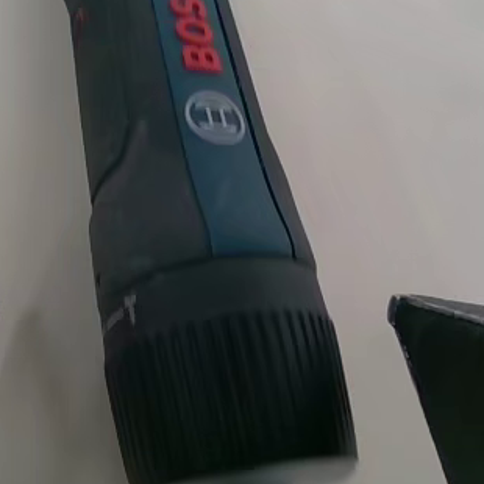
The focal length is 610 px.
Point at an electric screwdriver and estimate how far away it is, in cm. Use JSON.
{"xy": [225, 381], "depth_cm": 8.3}
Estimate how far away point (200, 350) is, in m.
0.085
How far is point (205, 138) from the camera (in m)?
0.098
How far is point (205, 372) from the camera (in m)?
0.084
